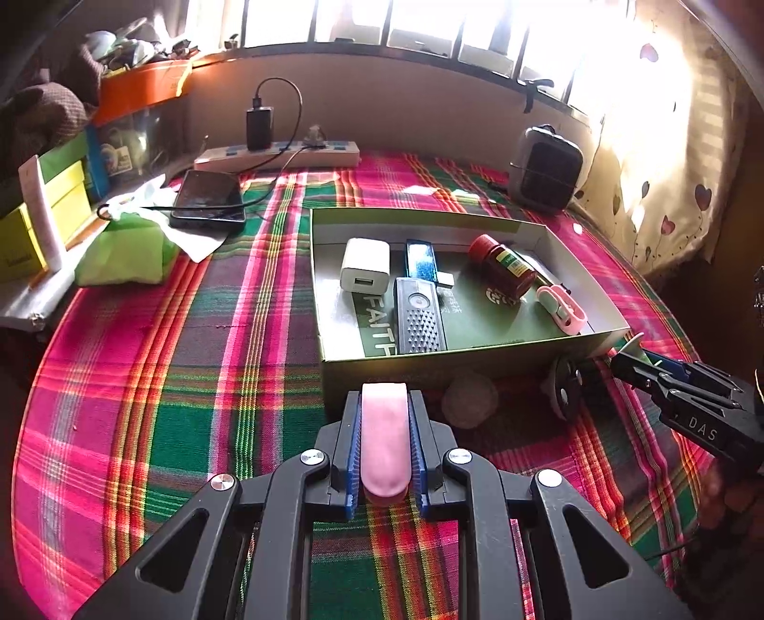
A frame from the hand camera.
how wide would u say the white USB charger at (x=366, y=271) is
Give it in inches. Around 1.3 inches.
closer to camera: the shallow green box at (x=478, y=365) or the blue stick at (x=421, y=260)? The shallow green box.
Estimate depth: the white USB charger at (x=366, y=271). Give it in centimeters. Around 19.1 centimeters.
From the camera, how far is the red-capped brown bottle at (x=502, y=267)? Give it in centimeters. Around 21.6 centimeters.
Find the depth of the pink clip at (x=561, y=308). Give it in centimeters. Around 21.0 centimeters.
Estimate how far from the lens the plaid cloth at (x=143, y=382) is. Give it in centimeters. Around 13.3 centimeters.
